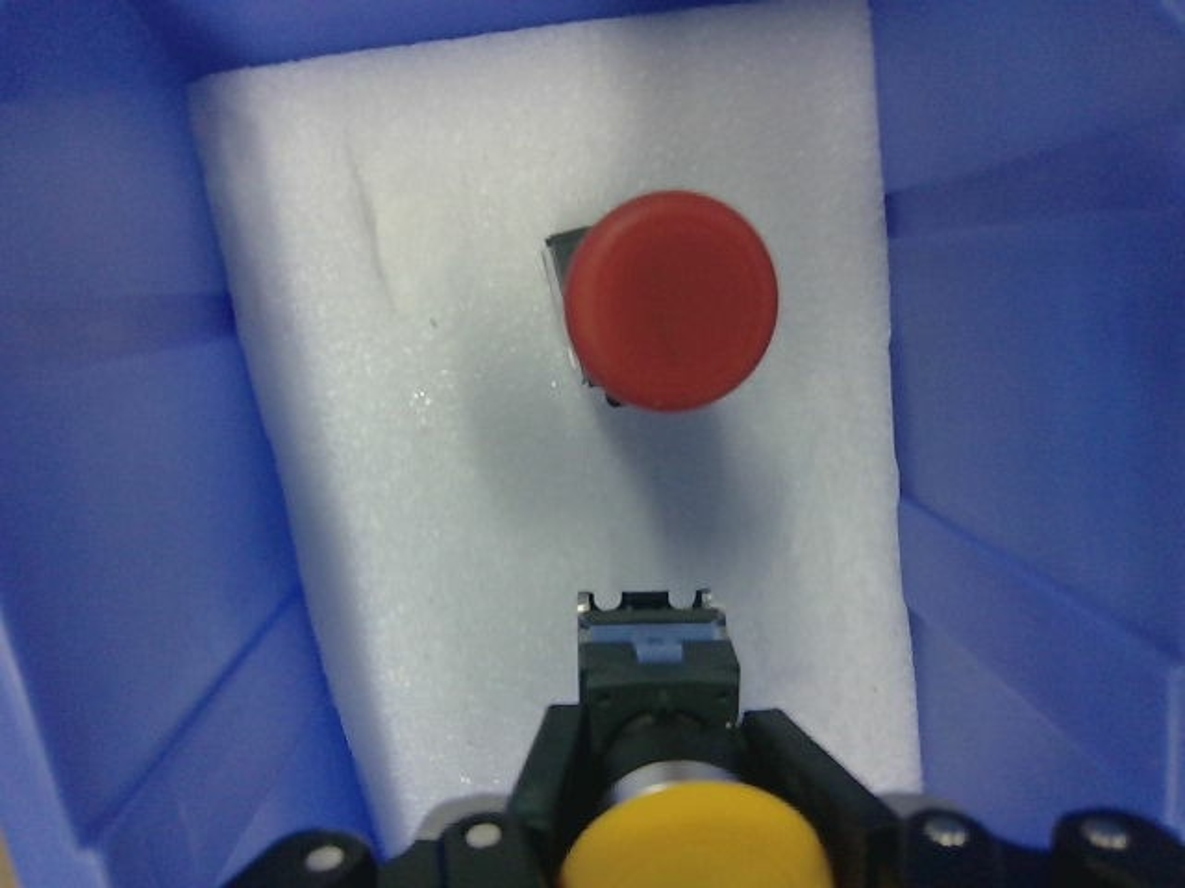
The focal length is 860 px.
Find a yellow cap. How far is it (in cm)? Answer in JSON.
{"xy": [689, 833], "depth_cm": 11.5}
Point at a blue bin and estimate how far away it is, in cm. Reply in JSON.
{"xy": [171, 729], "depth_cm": 16.8}
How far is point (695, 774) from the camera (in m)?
0.125
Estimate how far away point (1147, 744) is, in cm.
14.7
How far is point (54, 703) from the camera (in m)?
0.137
